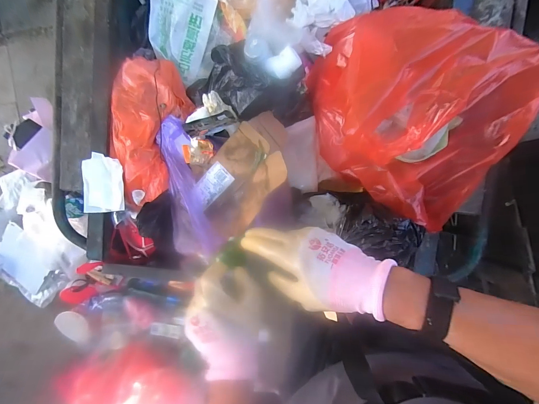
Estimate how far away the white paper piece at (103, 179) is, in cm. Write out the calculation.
Opposite edges: (101, 153), (101, 213)
Actual span ≈ 12.8 cm
Span in the image = 213 − 153 = 60 px
Focal length ≈ 280 px
Depth = focal length × actual span / span in the image = 280 × 12.8 / 60 = 59.7 cm
